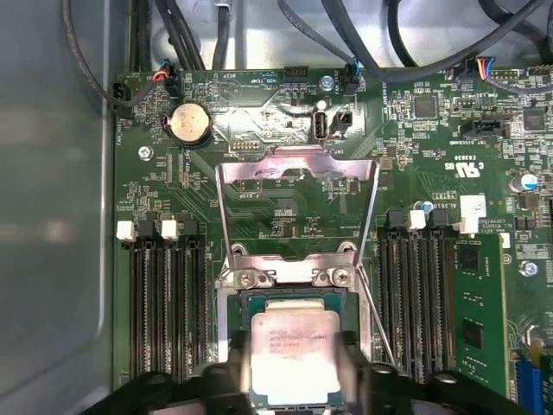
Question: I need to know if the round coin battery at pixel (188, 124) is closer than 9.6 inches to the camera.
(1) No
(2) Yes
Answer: 2

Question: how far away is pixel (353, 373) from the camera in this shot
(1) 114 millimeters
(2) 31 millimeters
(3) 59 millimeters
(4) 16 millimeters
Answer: 1

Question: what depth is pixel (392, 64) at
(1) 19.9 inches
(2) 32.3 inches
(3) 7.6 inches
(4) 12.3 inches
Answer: 3

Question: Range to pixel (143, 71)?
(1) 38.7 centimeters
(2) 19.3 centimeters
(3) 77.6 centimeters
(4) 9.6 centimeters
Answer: 2

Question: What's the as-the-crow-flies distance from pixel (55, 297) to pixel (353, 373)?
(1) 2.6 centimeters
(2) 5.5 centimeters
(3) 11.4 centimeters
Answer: 3

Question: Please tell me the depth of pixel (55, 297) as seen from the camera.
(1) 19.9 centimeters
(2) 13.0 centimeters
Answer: 2

